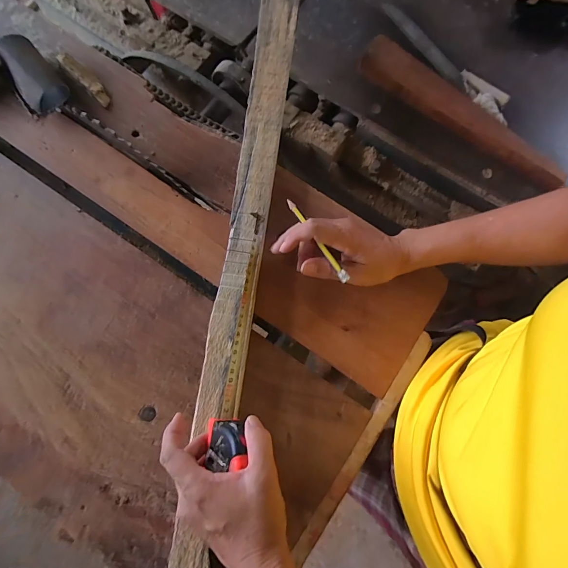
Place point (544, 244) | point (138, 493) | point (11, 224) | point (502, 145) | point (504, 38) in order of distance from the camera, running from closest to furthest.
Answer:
point (544, 244), point (138, 493), point (11, 224), point (502, 145), point (504, 38)

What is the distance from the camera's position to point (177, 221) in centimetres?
43.8

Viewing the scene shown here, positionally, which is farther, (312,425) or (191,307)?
(191,307)

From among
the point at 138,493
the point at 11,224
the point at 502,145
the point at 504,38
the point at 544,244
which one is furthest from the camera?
the point at 504,38

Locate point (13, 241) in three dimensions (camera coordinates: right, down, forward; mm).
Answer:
(-335, -52, 435)

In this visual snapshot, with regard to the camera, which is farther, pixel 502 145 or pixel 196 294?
pixel 502 145

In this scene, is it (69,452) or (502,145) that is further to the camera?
(502,145)

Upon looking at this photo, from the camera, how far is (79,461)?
1.236ft

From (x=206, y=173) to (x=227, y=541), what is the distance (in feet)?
1.30

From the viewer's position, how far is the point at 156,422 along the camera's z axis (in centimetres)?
38.4

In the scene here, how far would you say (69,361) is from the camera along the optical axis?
39.9 cm

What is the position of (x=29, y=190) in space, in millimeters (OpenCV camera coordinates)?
(-330, -121, 457)

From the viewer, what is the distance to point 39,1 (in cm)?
74.3

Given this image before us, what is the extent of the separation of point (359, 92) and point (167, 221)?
0.36m

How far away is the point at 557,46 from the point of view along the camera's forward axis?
1.806ft

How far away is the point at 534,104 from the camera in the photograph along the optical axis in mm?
538

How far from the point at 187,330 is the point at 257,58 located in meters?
0.38

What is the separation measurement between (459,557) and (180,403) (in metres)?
0.30

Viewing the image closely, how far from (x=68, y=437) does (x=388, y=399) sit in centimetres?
35.9

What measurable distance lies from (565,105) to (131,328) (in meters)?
0.73

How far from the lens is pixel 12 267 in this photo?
0.43m

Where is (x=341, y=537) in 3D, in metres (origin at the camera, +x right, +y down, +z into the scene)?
(0.203, 0.894, 1.180)

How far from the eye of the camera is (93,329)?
16.03 inches
